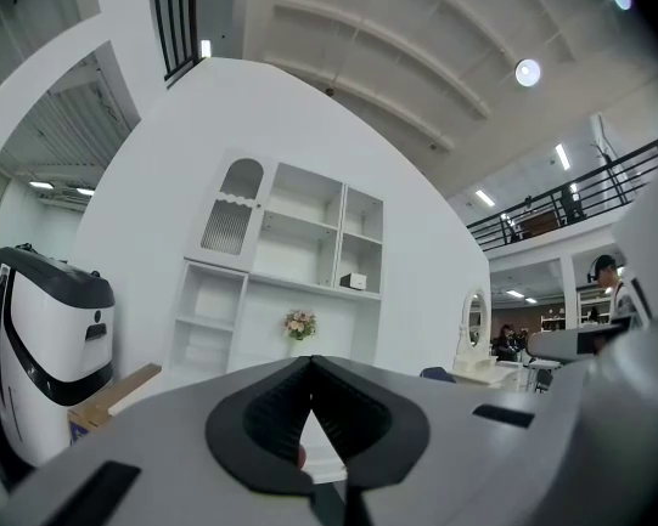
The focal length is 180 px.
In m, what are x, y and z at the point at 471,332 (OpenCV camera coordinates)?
(1.507, 0.706, 1.622)

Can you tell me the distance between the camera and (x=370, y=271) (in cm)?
110.2

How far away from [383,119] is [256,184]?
5859 millimetres

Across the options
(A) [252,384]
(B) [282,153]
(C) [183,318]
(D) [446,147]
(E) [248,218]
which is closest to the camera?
(A) [252,384]

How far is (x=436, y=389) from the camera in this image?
63 mm

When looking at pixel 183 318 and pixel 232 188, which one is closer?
pixel 183 318

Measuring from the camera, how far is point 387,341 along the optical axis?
47.41 inches

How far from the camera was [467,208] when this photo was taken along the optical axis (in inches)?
214.53

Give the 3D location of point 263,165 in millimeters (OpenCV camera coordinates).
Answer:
(-333, -512, 859)

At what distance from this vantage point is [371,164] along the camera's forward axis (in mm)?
1552

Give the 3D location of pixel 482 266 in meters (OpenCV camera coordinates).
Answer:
(1.973, 0.031, 2.028)

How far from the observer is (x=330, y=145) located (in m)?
1.410

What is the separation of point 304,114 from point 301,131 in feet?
0.880

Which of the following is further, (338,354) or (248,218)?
(338,354)

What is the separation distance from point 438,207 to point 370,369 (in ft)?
7.282

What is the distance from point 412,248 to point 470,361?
119.8cm

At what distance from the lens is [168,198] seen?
2.726 ft

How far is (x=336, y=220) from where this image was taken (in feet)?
3.314

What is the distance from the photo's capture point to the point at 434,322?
1438 mm

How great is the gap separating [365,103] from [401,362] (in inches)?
249.76

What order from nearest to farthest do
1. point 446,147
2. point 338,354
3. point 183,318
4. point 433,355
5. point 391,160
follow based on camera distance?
1. point 183,318
2. point 338,354
3. point 433,355
4. point 391,160
5. point 446,147

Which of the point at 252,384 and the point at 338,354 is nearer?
the point at 252,384

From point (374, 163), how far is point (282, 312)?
4.913 feet
